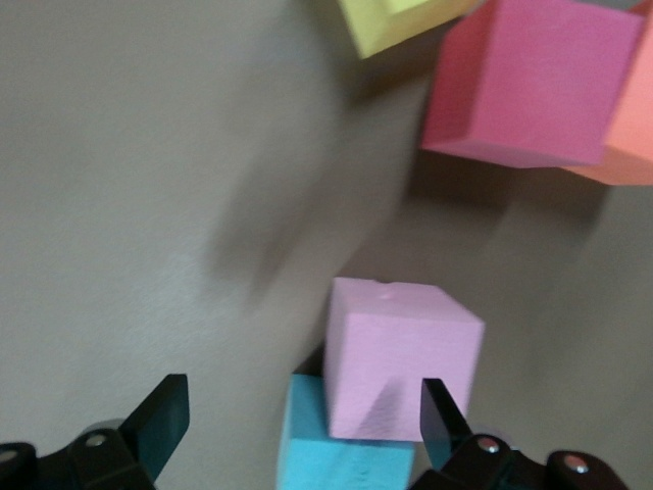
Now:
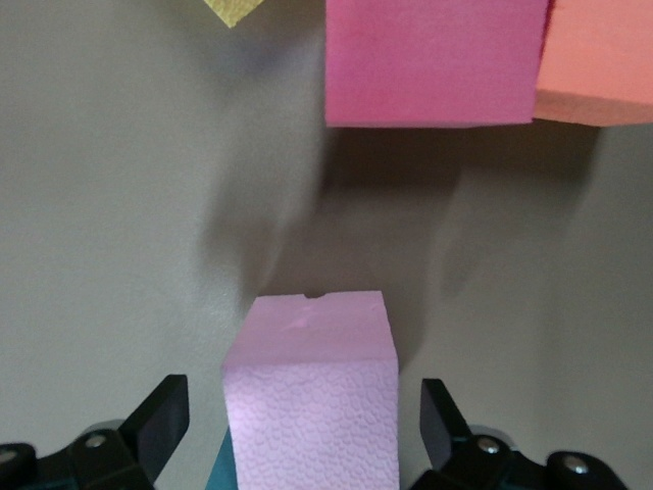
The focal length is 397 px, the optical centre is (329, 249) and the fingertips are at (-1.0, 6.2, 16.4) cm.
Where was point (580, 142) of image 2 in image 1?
[592, 195]
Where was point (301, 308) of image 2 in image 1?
[380, 288]
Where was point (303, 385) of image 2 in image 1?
[409, 334]
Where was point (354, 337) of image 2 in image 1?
[439, 308]
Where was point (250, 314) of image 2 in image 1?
[340, 286]
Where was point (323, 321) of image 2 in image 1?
[405, 297]
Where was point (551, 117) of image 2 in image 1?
[585, 172]
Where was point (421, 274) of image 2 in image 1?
[467, 277]
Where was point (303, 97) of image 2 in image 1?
[404, 126]
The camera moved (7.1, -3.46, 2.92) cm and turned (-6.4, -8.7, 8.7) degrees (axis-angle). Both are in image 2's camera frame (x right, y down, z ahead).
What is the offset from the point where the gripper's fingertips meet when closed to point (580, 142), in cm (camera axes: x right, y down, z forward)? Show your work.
Match in image 1: (592, 195)
Lens distortion: small
Without the rotation = (592, 195) rotated by (6.4, 8.7, -8.7) degrees = (682, 88)
Shift in x = 682 − 580 = 102 px
Pixels from centre = 682 − 329 = 353 px
Depth = (focal length × move right − pixels from centre × move ahead) / shift = (397 × 7.1 − 353 × 2.92) / 102 = (2818.7 − 1030.76) / 102 = 1787.94 / 102 = 17.5 cm
Right of the camera ≈ 11.2 cm
Down from the camera ≈ -4.8 cm
From the fingertips = (right, down, depth) − fingertips = (11.2, -4.8, 17.5) − (-1.0, 6.2, 16.4) = (12.2, -11.0, 1.1) cm
Between the fingers? no
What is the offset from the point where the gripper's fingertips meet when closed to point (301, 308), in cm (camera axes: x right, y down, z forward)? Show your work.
Match in image 1: (380, 288)
Lens distortion: small
Without the rotation = (380, 288) rotated by (6.4, 8.7, -8.7) degrees = (445, 231)
Shift in x = 445 − 301 = 144 px
Pixels from centre = 445 − 329 = 116 px
Depth = (focal length × move right − pixels from centre × move ahead) / shift = (397 × 7.1 − 116 × 2.92) / 144 = (2818.7 − 338.72) / 144 = 2479.98 / 144 = 17.2 cm
Right of the camera = (x − centre x) × depth / focal length = (301 − 329) × 17.2 / 397 = -1.2 cm
Down from the camera = (y − centre y) × depth / focal length = (308 − 249) × 17.2 / 397 = 2.6 cm
From the fingertips = (right, down, depth) − fingertips = (-1.2, 2.6, 17.2) − (-1.0, 6.2, 16.4) = (-0.2, -3.6, 0.8) cm
Between the fingers? no
